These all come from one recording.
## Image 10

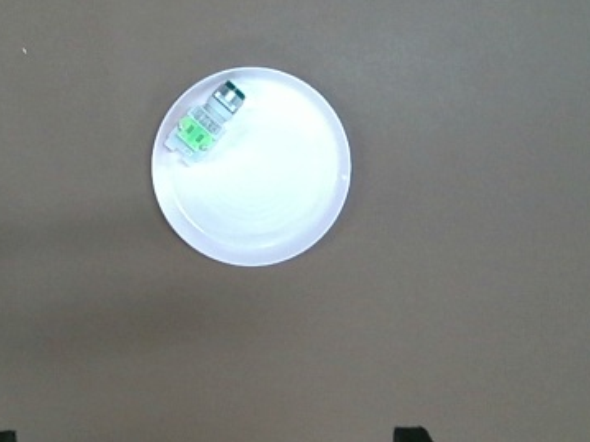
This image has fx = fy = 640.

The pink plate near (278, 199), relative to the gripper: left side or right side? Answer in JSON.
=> {"value": "right"}
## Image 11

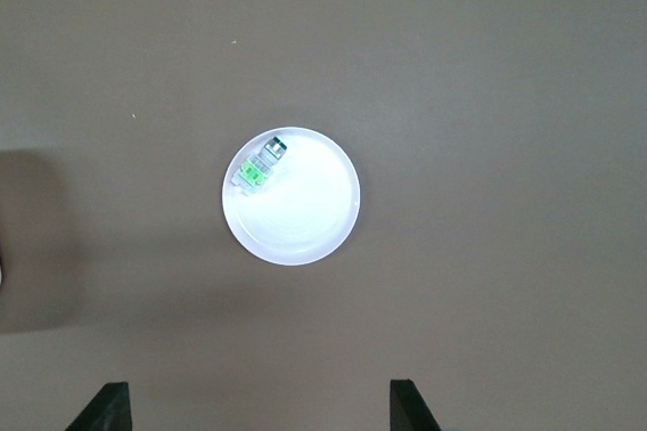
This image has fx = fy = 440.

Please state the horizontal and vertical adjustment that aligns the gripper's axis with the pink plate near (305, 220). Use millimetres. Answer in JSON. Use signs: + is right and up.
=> {"right_mm": 37, "up_mm": 19}
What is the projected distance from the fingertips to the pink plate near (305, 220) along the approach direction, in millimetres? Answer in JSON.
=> {"value_mm": 445}
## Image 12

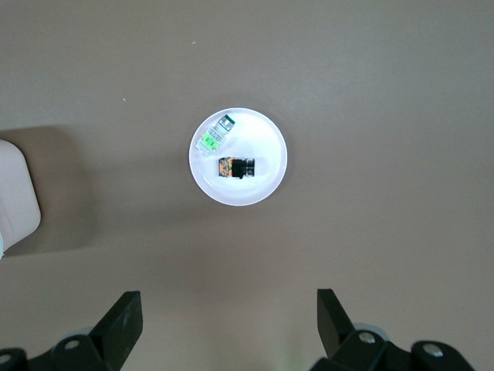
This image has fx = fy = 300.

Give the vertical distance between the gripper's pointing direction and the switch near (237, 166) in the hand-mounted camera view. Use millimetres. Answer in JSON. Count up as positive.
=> {"up_mm": 51}
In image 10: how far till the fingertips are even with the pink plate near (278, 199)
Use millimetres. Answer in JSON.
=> {"value_mm": 444}
